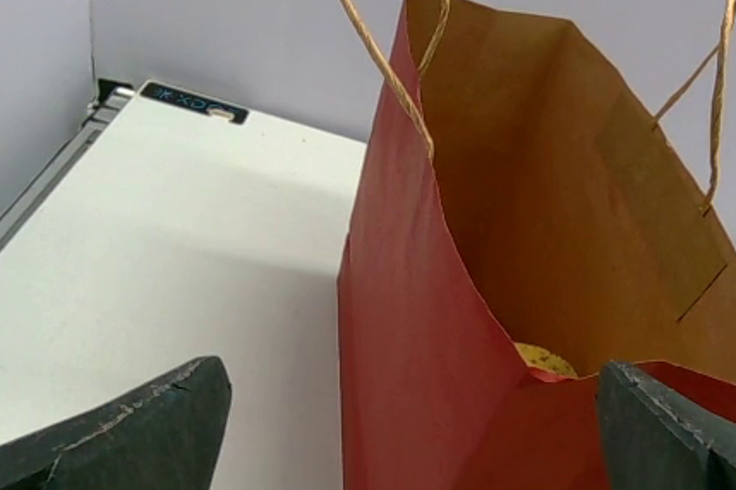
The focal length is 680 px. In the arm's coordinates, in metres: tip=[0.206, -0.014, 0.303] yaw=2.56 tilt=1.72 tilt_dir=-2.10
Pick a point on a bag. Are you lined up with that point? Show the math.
Bag: at (482, 466)
Going straight down, the gripper lands: below the picture
Error right in the picture ≈ 0.053 m
Error up in the picture ≈ 0.043 m
Picture right, in the arm's axes = (cos(yaw), sin(yaw)) = (cos(2.56), sin(2.56)) = (-0.836, 0.549)
Picture up, in the arm's axes = (-sin(yaw), cos(yaw)) = (-0.549, -0.836)
Move = error right * picture right + error up * picture up = 0.053 * (-0.836, 0.549) + 0.043 * (-0.549, -0.836) = (-0.068, -0.007) m
New position = tip + move = (0.206, -0.014) + (-0.068, -0.007) = (0.138, -0.021) m
Length of the move = sqrt((-0.068)^2 + (-0.007)^2) = 0.068 m
Lined up (within 0.02 m)? 0.068 >= 0.02, so no
